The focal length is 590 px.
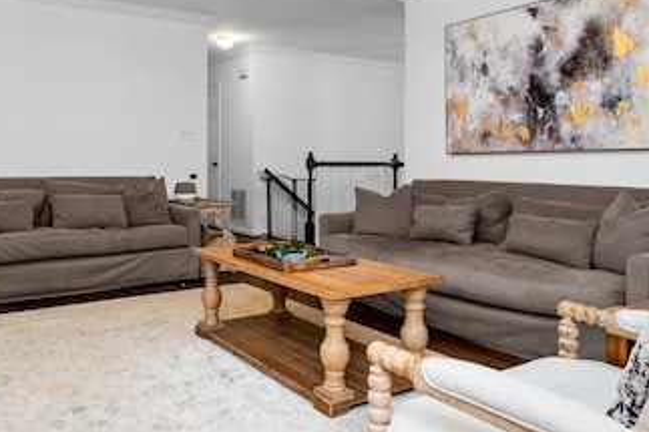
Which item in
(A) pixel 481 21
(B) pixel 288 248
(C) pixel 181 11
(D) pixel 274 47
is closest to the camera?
(B) pixel 288 248

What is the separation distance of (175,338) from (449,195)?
2.48m

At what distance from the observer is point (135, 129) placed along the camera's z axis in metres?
5.77

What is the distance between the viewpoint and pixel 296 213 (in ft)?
26.8

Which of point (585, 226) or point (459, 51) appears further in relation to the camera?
point (459, 51)

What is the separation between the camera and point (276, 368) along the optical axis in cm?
281

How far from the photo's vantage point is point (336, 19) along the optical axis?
622 centimetres

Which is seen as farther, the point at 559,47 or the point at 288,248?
the point at 559,47

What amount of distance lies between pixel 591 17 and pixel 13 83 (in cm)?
469

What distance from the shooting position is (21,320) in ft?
12.0

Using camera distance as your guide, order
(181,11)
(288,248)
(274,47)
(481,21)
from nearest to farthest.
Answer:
(288,248)
(481,21)
(181,11)
(274,47)

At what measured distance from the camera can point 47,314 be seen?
383cm

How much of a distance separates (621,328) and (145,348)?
2.30 metres

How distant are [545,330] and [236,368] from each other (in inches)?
61.7

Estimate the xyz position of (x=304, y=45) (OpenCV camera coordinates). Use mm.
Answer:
(-283, -2260, 7601)

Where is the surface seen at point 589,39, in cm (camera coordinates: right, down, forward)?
(173, -118, 400)

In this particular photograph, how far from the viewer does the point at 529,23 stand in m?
4.33

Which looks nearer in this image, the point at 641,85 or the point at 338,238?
the point at 641,85

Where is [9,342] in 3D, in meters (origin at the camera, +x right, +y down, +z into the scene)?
(-1.77, 0.70, 3.23)

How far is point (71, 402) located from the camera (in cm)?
249

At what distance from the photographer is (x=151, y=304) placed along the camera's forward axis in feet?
13.6

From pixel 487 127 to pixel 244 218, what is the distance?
13.5 ft

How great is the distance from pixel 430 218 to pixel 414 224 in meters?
0.17
